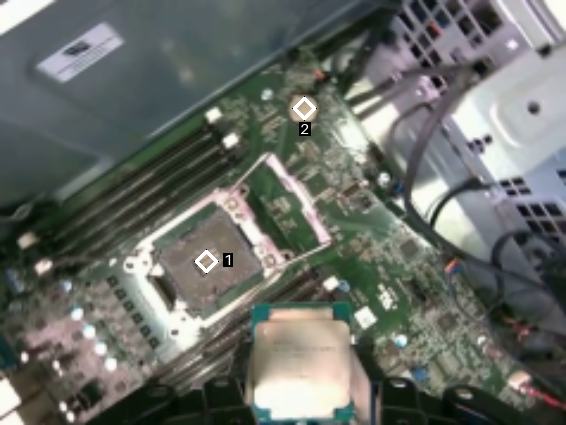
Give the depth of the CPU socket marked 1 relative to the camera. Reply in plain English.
It's about 241 millimetres away.
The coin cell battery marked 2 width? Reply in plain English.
My estimate is 21 millimetres.
